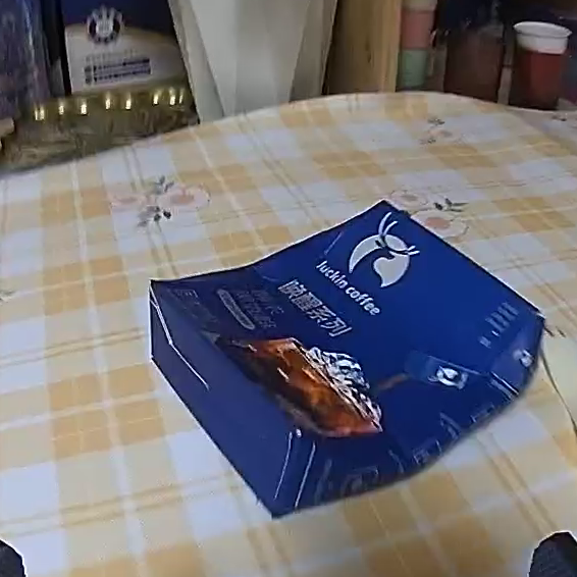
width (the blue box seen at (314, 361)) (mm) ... 157
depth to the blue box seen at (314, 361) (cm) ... 27.3
